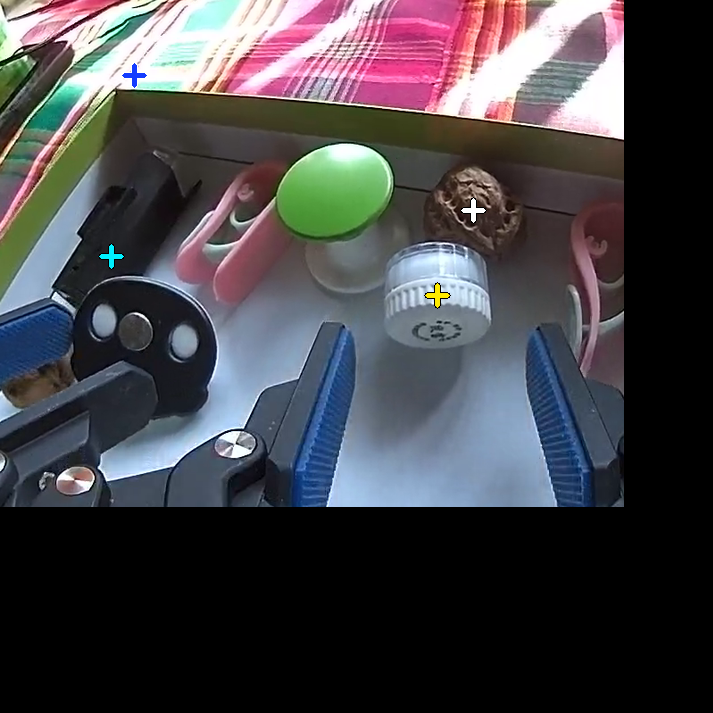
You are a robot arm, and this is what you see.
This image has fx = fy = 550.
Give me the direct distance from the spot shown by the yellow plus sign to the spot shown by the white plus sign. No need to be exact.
26 mm.
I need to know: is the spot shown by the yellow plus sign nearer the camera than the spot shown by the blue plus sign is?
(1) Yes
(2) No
1
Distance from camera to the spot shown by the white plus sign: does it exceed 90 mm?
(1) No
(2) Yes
2
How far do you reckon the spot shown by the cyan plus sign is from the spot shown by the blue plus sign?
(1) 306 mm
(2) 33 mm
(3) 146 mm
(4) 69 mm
3
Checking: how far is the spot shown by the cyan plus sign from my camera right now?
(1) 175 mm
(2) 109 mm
1
